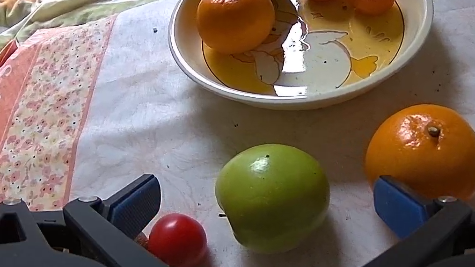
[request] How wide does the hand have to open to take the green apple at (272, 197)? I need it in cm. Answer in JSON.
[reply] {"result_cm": 5.0}
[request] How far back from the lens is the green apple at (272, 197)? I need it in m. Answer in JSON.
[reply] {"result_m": 0.149}
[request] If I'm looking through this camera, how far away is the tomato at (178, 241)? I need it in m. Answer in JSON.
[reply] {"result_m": 0.167}
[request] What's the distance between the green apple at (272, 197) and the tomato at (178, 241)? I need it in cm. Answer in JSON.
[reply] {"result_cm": 6.1}
